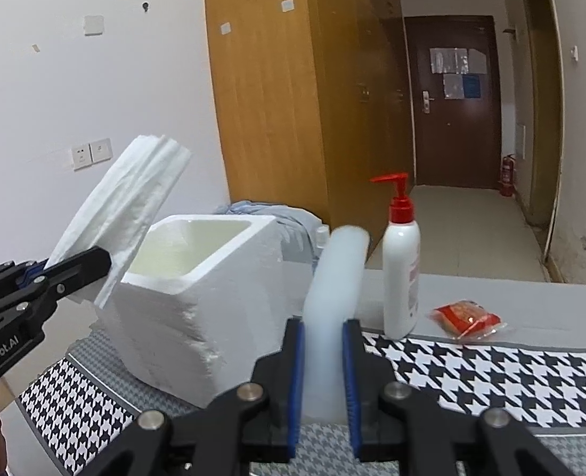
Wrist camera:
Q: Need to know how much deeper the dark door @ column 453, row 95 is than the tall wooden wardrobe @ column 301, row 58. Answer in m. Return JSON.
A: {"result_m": 1.77}
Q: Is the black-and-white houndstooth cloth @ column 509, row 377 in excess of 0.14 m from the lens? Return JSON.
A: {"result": true}
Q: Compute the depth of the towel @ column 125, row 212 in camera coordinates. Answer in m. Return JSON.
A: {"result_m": 0.18}
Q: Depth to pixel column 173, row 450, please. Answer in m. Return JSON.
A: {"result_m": 0.06}
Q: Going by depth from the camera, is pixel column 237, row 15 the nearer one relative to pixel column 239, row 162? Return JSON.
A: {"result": true}
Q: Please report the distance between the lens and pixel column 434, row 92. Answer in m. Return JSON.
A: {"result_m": 3.14}
